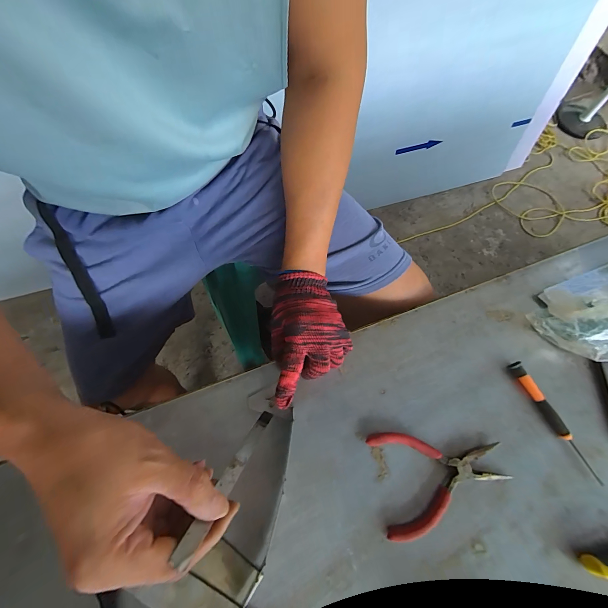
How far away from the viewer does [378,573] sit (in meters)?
0.291

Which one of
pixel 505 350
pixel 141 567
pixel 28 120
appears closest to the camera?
pixel 141 567

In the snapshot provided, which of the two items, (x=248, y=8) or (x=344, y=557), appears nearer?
(x=248, y=8)

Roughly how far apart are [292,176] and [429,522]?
404mm

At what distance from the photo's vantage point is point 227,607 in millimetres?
276

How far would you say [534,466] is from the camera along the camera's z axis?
0.336 metres

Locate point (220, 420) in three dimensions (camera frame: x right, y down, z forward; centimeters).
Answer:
(-9.8, 13.6, 34.7)

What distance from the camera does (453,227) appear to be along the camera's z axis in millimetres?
1413

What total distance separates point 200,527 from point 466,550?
27.7cm

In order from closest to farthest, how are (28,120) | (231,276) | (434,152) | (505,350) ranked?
(28,120), (505,350), (231,276), (434,152)

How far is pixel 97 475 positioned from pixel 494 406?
1.325 feet

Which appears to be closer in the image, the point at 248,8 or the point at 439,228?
the point at 248,8

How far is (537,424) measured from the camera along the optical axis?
1.172 feet

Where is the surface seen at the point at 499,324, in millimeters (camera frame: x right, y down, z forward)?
(271, 28, 409)

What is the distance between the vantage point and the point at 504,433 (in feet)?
1.146

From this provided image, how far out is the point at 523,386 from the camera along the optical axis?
14.67 inches

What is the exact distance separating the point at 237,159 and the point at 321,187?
0.454ft

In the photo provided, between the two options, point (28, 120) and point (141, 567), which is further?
point (28, 120)

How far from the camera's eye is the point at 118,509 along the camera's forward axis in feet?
0.565

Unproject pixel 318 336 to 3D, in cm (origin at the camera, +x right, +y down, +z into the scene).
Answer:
(1.7, 3.7, 33.6)

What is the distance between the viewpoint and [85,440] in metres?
0.182

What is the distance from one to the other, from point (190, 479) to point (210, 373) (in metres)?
0.970

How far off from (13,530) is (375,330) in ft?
1.452
